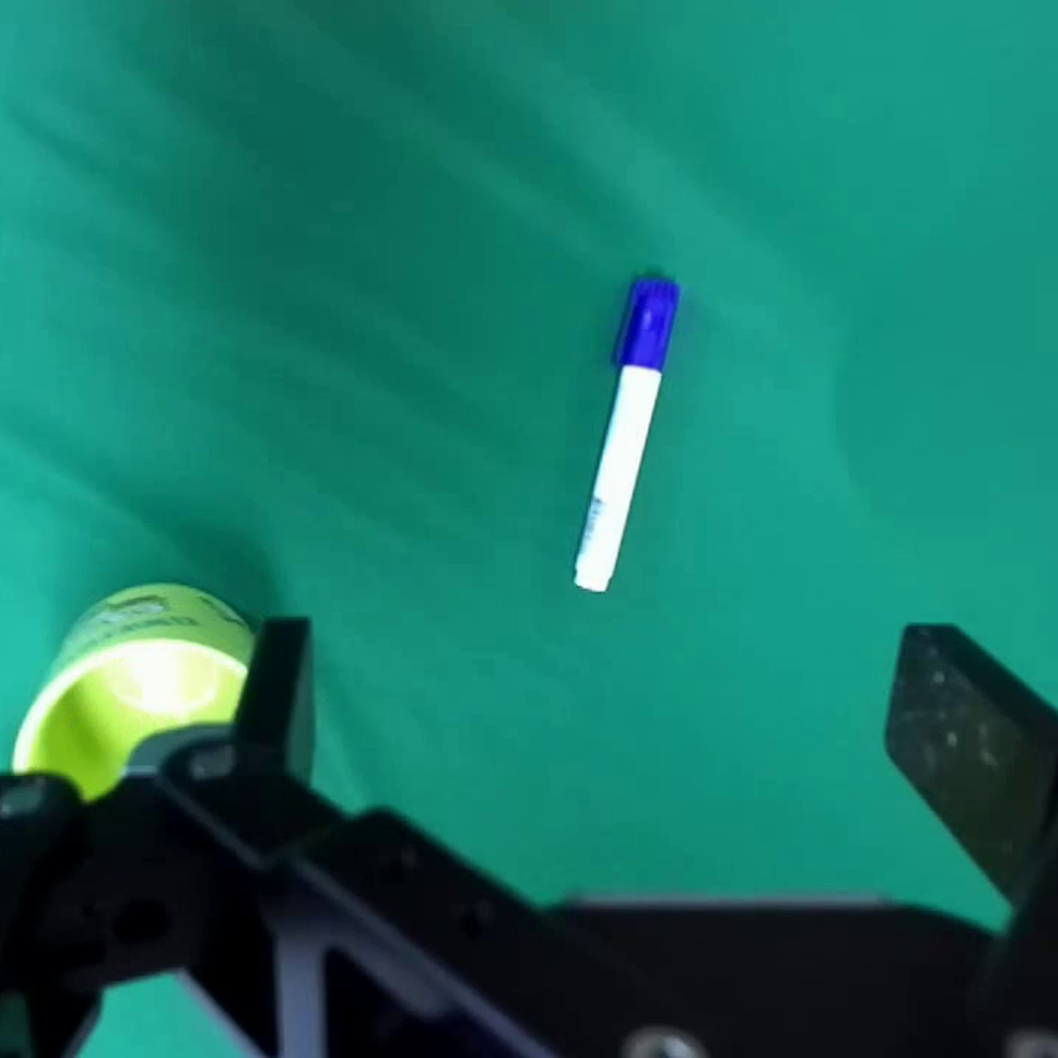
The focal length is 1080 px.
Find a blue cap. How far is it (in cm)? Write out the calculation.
Position in the image: (653, 291)
Edge pixels: (638, 366), (658, 277)
Size in the image = √((658 - 638)² + (366 - 277)²) = 91 px
Physical size ≈ 3.7 cm
Distance = focal length × physical size / size in the image = 1080 × 3.7 / 91 = 43.9 cm
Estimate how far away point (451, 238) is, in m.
0.434
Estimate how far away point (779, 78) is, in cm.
45.5
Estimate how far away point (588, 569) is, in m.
0.458
